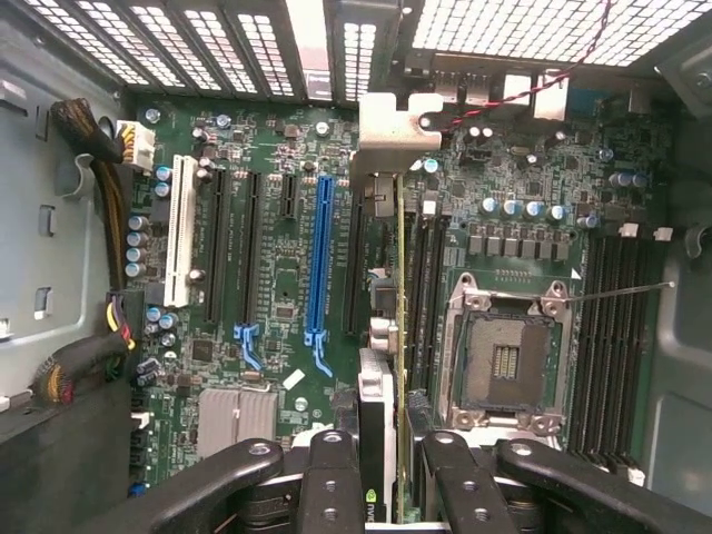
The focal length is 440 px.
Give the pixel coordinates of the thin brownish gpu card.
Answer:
(399, 335)

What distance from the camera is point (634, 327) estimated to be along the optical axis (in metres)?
0.259

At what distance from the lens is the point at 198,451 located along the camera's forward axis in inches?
10.07

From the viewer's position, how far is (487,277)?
10.32 inches

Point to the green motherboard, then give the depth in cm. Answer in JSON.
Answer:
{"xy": [279, 279], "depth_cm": 26.1}

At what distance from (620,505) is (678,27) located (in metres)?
0.202

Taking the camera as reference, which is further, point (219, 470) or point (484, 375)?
point (484, 375)

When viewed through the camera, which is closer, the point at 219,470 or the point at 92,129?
the point at 219,470

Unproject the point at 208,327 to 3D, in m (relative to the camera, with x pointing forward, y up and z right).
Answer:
(0.261, -0.033, -0.087)

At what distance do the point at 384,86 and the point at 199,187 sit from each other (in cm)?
12.1

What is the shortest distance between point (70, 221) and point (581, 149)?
0.286m

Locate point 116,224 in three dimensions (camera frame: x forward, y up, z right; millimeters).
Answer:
(246, 27, -135)

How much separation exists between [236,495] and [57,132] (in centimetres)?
19.4

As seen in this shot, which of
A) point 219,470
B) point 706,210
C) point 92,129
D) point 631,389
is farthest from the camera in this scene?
point 631,389

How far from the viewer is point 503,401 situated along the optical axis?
10.34 inches

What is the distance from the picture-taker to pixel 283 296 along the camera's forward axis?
26.1 cm

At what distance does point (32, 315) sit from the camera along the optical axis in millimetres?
196

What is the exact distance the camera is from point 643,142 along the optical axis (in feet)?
0.860

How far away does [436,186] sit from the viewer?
260 mm
